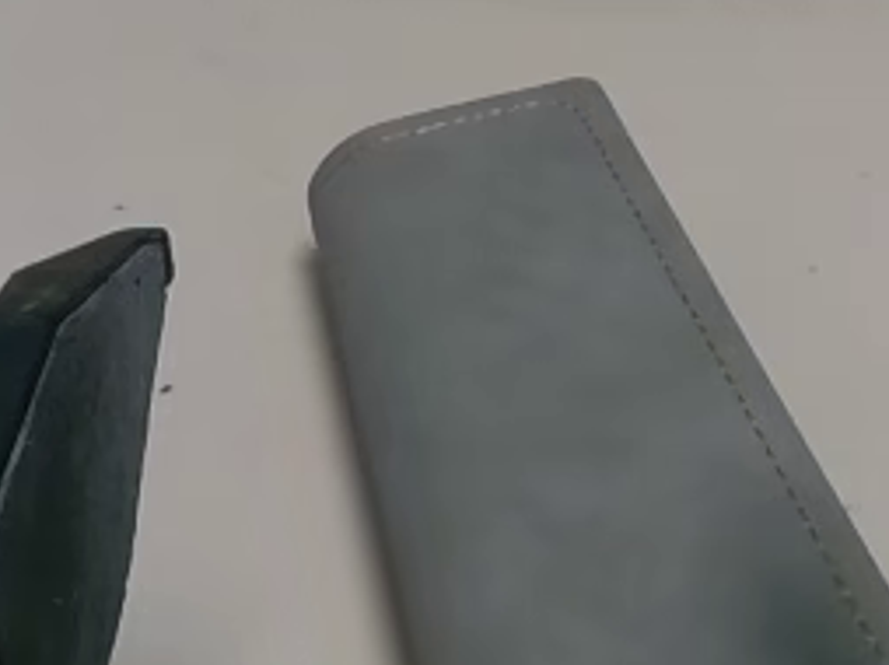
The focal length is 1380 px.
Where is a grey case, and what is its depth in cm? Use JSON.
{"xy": [642, 593], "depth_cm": 16.4}
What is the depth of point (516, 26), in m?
0.32
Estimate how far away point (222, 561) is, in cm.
20.6
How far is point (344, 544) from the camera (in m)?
0.21
